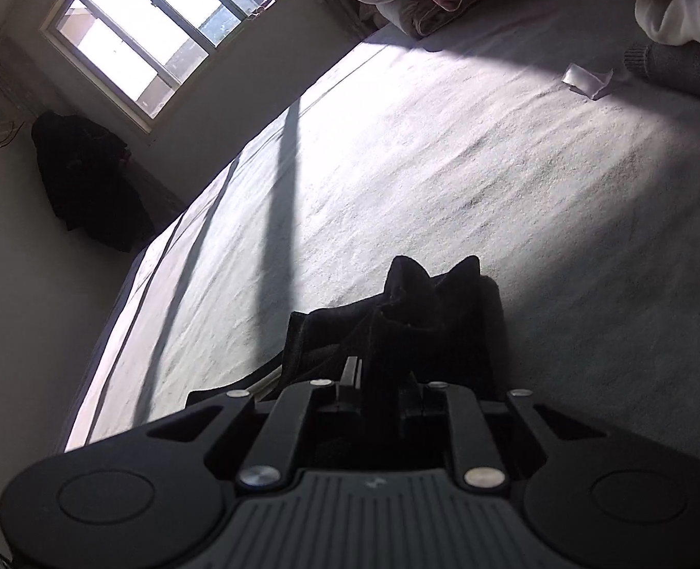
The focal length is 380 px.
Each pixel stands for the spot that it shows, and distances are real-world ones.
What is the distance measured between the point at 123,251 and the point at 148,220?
0.253m

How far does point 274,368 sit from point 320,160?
358 mm

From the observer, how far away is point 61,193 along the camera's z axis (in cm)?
185.0

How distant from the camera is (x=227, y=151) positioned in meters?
2.298

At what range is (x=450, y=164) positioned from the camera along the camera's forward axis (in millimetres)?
289

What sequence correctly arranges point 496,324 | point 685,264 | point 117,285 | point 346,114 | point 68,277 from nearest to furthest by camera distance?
1. point 685,264
2. point 496,324
3. point 346,114
4. point 68,277
5. point 117,285

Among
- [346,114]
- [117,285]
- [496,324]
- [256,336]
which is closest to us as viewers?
[496,324]

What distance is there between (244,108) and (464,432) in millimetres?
2456

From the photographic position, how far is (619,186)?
0.162 metres

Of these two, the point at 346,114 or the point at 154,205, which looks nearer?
the point at 346,114

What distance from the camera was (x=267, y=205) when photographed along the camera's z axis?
0.580 metres

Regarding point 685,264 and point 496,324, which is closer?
point 685,264

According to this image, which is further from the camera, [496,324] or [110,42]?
[110,42]

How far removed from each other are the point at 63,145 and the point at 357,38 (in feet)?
6.223

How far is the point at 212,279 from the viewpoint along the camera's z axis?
558 mm

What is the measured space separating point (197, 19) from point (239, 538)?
269.1 centimetres

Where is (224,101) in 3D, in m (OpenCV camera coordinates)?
(-0.800, -1.131, 2.112)

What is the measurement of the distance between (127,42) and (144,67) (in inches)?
9.52

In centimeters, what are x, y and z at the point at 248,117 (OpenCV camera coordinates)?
(-65.0, -103.6, 218.2)

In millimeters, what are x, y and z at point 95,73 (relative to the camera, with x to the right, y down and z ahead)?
(-1771, -1409, 1892)

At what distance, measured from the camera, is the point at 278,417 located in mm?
80

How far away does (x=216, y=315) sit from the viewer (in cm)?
45.5

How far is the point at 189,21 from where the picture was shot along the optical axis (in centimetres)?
186.8
